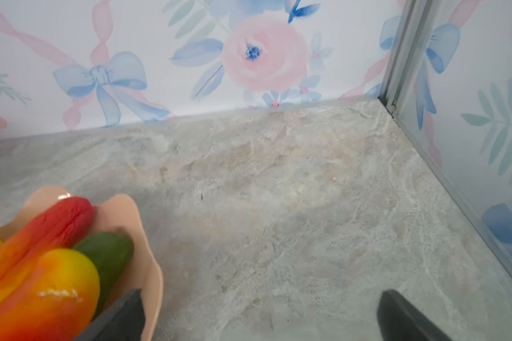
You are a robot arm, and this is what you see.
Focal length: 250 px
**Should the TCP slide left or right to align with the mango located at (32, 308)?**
left

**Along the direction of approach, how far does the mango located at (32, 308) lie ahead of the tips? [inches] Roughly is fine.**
1 inch

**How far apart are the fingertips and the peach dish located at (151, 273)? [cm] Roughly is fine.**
14 centimeters

